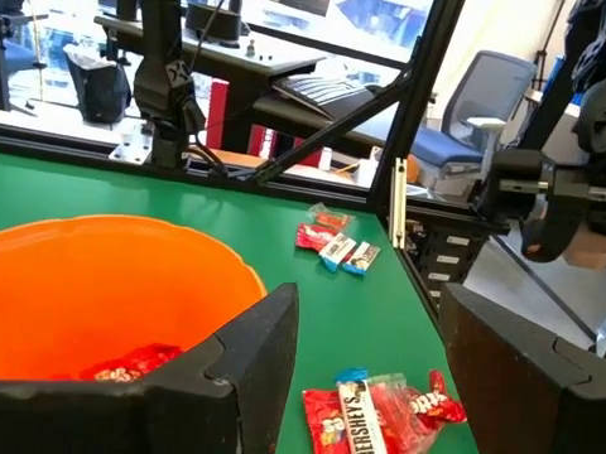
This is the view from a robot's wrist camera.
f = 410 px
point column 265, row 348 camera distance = 7cm
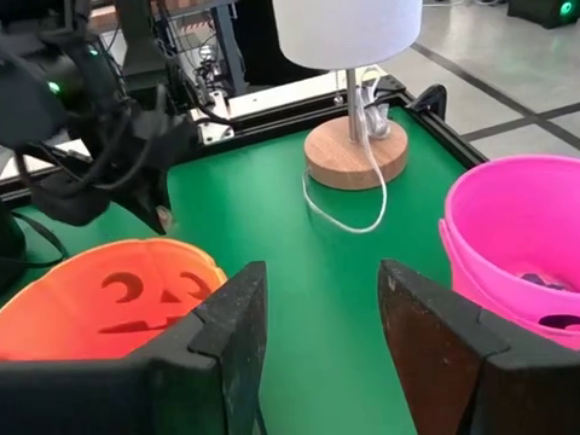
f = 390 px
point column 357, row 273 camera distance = 41cm
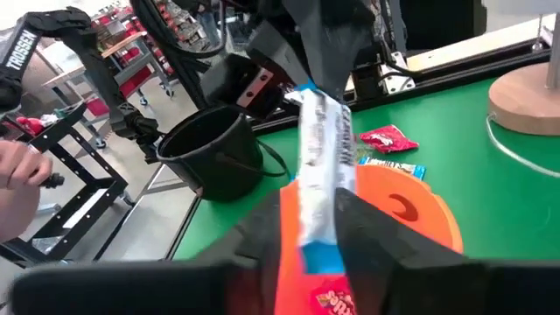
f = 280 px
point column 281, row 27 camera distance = 19cm
